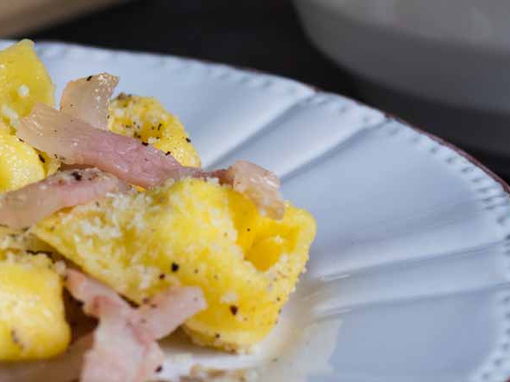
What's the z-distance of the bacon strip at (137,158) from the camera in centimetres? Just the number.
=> 38.6
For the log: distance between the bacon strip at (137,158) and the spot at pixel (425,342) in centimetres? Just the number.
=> 7.9
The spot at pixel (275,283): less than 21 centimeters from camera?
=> No
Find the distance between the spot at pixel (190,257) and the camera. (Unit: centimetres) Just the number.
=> 36.1
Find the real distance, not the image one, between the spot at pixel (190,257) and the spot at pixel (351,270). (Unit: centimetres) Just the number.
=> 5.9
